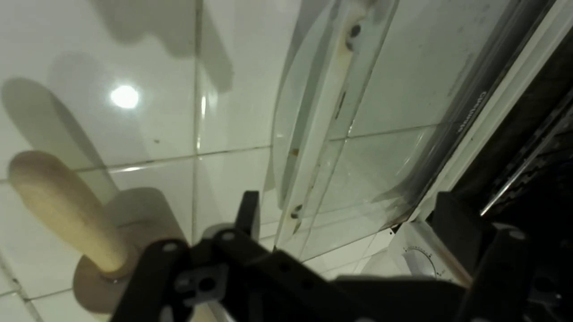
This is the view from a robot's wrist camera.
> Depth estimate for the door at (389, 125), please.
265 mm.
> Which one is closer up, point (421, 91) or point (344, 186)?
Point (421, 91).
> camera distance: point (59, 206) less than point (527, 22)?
Yes.
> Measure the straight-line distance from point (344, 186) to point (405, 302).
212 mm.
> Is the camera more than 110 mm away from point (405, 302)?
No.
